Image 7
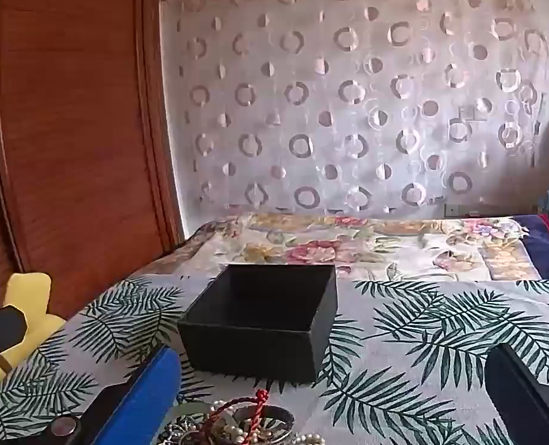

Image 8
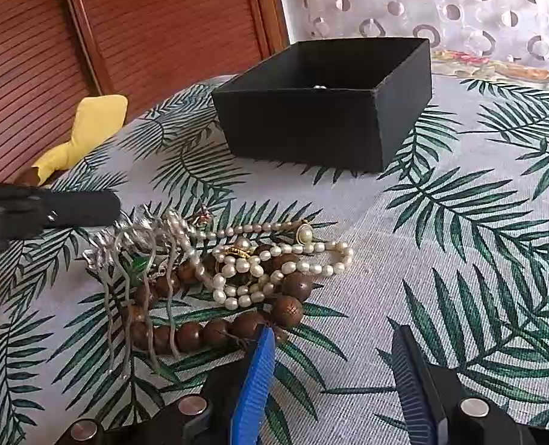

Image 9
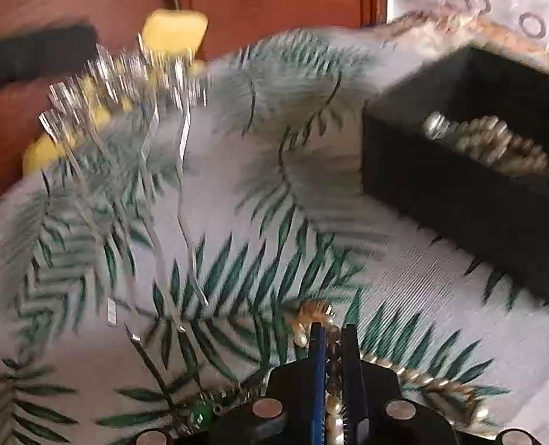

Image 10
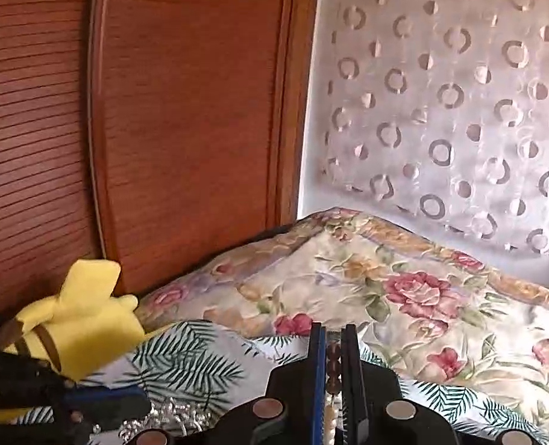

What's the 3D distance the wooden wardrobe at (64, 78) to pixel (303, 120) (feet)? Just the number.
5.7

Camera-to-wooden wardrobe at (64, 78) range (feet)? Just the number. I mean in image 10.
2.4

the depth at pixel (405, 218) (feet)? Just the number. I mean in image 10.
6.9

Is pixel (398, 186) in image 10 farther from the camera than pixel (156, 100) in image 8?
yes

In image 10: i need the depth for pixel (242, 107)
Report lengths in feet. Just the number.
3.9

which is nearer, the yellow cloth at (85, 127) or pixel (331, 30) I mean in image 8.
yellow cloth at (85, 127)

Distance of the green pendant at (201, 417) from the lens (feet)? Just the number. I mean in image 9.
0.4

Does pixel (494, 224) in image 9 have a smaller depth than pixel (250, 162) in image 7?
yes

